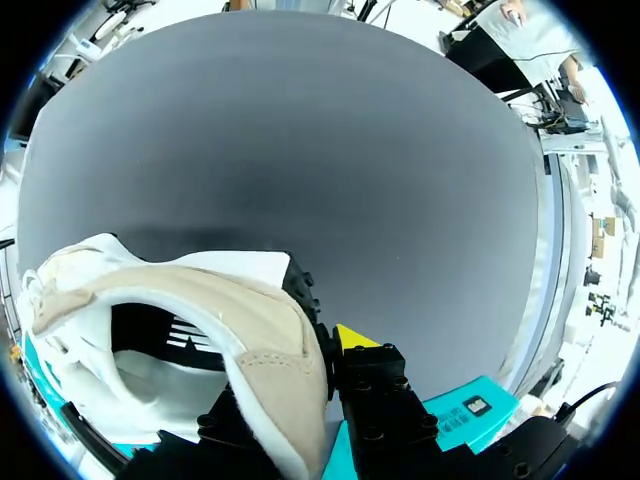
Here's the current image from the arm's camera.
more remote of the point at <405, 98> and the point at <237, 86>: the point at <405, 98>
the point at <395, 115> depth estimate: 8.7 in
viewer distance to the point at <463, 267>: 10.2 in
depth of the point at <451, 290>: 10.1 in
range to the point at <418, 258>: 9.5 in
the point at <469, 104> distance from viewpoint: 9.5 in
